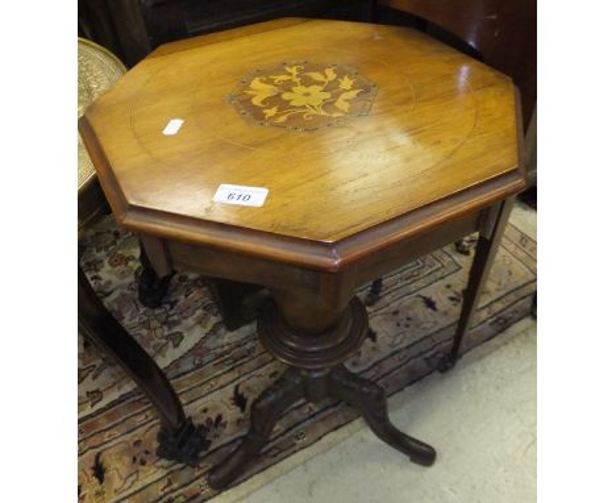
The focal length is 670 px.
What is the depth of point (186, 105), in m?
0.677
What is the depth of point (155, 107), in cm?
67.5
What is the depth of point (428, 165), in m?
0.593
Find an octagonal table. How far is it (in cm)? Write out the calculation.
Pixel: (308, 185)
Endpoints: (83, 137), (506, 216)
Size in the image = sqrt((506 - 83)^2 + (216 - 137)^2) = 430 px
Real size: about 40.0 cm
Depth = focal length * real size / size in the image = 670 * 40.0 / 430 = 62.3 cm
